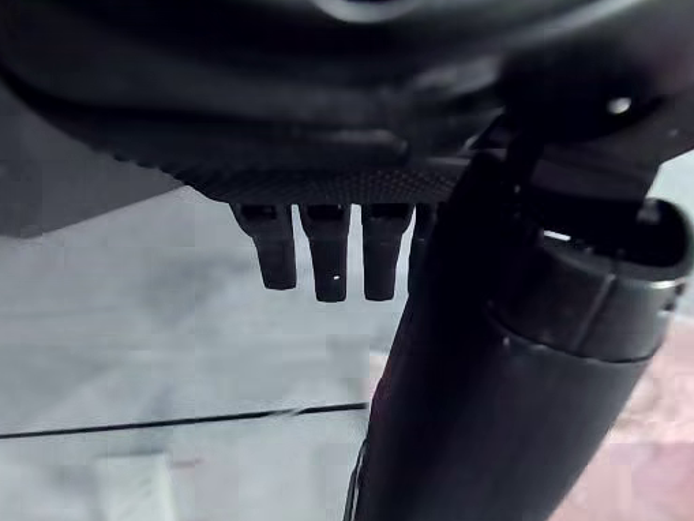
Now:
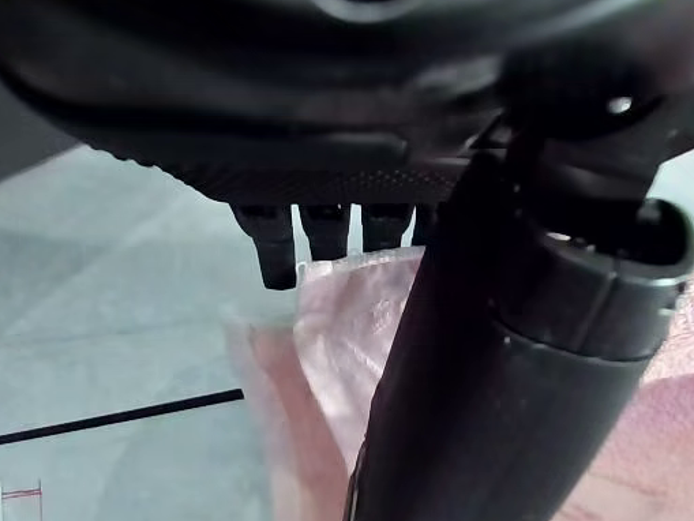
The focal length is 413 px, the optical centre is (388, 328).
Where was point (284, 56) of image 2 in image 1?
on the gripper
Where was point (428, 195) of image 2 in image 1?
on the gripper
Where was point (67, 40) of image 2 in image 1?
on the gripper
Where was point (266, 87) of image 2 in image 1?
on the gripper
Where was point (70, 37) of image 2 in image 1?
on the gripper
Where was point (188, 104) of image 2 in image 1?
on the gripper
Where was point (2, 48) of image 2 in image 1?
on the gripper
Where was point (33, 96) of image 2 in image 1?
on the gripper
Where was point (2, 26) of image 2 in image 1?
on the gripper
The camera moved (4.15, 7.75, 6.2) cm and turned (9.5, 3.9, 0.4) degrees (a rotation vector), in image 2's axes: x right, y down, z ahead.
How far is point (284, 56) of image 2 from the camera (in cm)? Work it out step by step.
Match in image 1: it moves with the camera, so can't triangulate
Depth ≈ 3.6 cm
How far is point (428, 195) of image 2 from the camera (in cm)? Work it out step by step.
Match in image 1: it moves with the camera, so can't triangulate
Depth ≈ 6.3 cm
